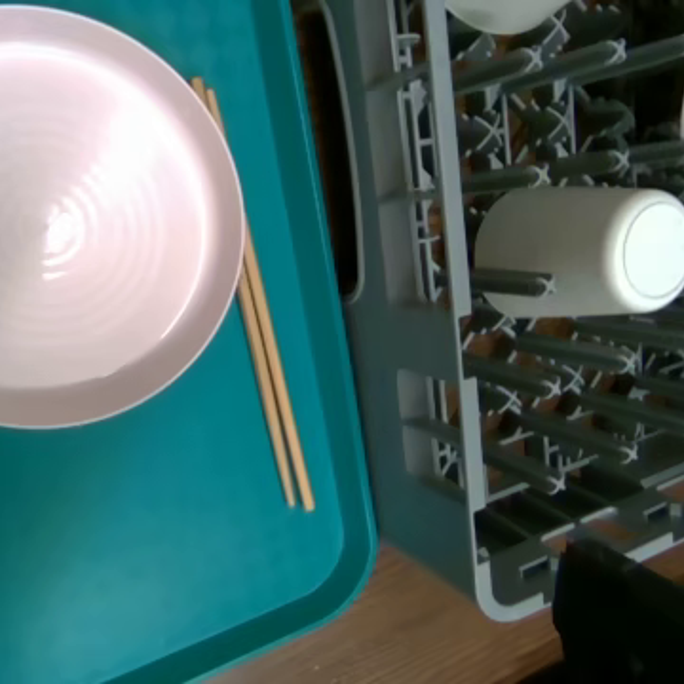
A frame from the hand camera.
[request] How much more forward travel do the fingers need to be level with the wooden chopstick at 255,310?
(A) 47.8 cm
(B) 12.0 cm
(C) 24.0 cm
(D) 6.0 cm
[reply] (C)
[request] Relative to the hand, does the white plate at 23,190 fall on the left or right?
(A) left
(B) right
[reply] (A)
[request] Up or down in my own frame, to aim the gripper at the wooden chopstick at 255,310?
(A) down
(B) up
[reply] (A)
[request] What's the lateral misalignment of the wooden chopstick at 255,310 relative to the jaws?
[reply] 0.5 cm to the left
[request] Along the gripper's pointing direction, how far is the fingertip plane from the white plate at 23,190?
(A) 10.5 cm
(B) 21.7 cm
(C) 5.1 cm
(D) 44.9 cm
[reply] (B)
